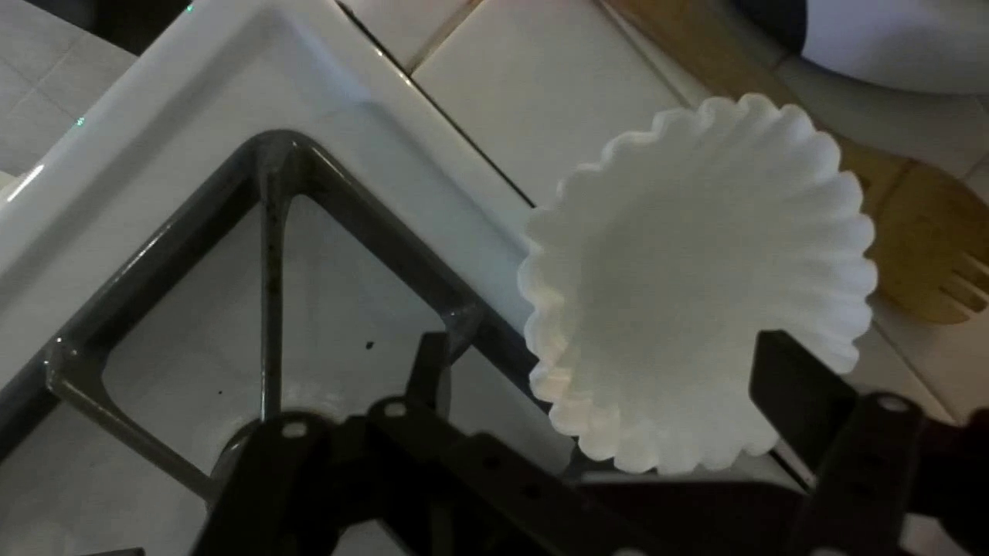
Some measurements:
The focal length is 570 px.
the white fluted paper coffee filter - width (inches): 5.4
range the wooden slotted utensil at column 927, row 239 to the white fluted paper coffee filter at column 695, row 262 (inches): 4.7
